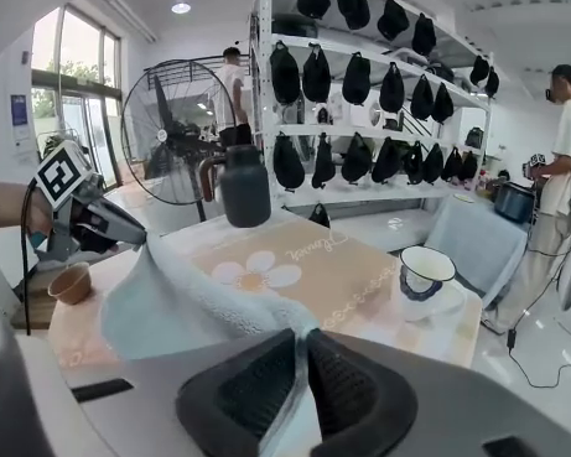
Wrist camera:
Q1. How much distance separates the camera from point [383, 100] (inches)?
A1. 33.2 inches

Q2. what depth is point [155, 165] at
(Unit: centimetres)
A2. 97.9 centimetres

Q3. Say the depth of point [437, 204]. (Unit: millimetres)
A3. 1890 millimetres

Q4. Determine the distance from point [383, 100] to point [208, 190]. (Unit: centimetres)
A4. 102.1 centimetres

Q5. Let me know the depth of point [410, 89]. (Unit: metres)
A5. 1.029 metres

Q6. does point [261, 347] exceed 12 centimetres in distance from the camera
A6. no

